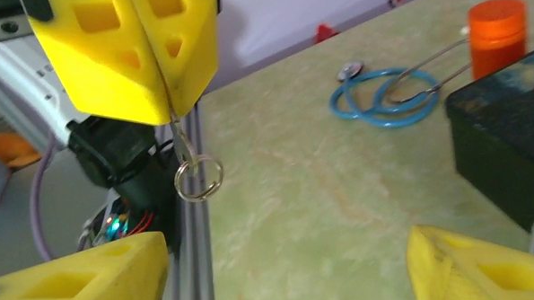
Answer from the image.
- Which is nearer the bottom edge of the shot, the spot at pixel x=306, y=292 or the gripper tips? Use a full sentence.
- The spot at pixel x=306, y=292 is closer to the bottom edge than the gripper tips.
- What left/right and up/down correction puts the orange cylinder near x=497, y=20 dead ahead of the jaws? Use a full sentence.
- In the wrist camera view, aligning the jaws with the orange cylinder near x=497, y=20 takes a move of 20.5 centimeters right and 1.0 centimeters up.
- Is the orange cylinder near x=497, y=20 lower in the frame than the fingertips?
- No.
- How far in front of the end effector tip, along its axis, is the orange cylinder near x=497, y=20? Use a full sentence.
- The approach-axis offset between the TCP and the orange cylinder near x=497, y=20 is 26.6 centimeters.
